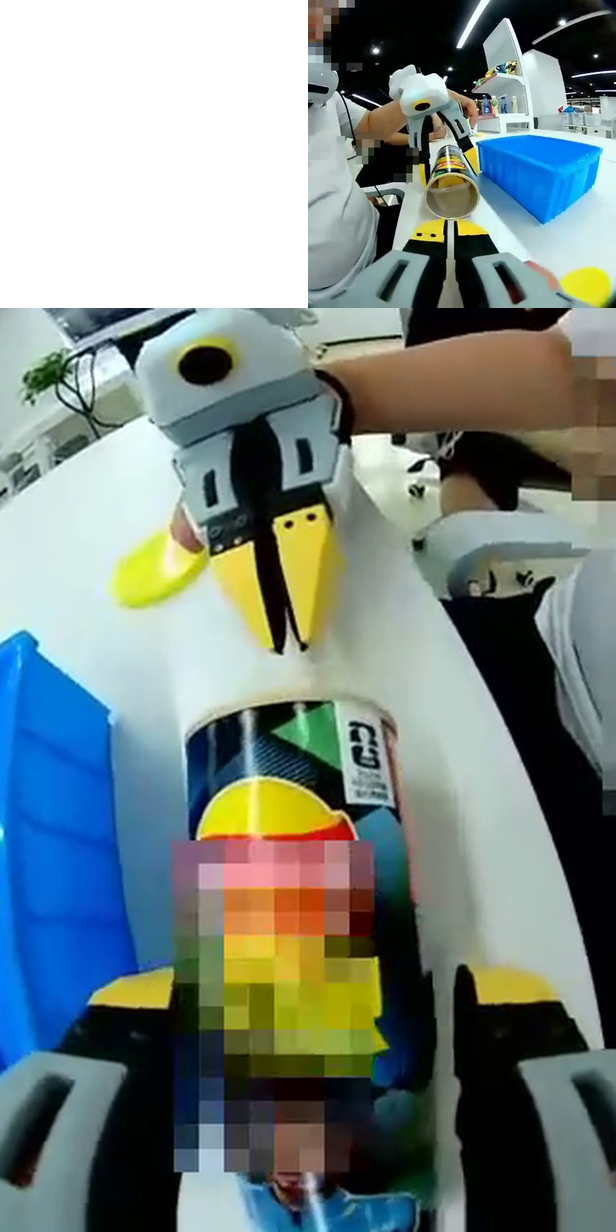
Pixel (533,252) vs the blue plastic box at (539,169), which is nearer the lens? Pixel (533,252).
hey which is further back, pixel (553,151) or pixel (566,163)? Pixel (553,151).
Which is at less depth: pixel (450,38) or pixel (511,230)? Pixel (511,230).
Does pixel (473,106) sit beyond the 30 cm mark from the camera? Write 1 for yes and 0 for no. 0
